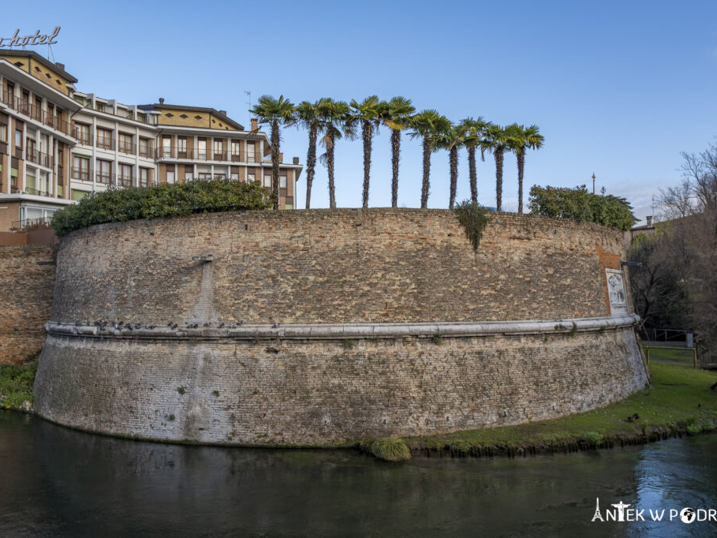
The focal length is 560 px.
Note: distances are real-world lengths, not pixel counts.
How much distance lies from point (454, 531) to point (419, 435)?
4512 millimetres

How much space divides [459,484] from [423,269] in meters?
6.38

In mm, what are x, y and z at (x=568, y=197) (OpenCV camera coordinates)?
(7834, -2665, 20840)

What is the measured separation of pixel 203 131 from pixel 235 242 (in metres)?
30.6

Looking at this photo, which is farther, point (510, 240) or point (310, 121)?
point (310, 121)

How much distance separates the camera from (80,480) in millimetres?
13967

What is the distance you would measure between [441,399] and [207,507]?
23.1ft

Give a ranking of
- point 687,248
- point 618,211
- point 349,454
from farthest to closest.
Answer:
point 687,248, point 618,211, point 349,454

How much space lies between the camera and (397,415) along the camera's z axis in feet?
51.6

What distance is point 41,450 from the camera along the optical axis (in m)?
16.4

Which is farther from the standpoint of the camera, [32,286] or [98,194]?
[32,286]

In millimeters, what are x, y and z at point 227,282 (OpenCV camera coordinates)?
(-4041, 402, 17189)

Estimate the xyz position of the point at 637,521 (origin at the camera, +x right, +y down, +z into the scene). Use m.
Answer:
(5.84, 5.29, 11.68)

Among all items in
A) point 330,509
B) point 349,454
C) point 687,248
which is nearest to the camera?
point 330,509

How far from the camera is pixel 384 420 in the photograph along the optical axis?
616 inches

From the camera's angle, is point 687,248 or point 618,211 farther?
point 687,248

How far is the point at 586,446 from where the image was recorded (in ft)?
52.1

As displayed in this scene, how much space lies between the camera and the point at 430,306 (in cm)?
1693

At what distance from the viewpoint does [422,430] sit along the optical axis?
15.7m

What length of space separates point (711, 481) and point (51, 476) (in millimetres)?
16588

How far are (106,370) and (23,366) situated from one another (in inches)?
327

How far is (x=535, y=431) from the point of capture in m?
16.0

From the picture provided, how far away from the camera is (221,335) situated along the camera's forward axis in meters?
16.8
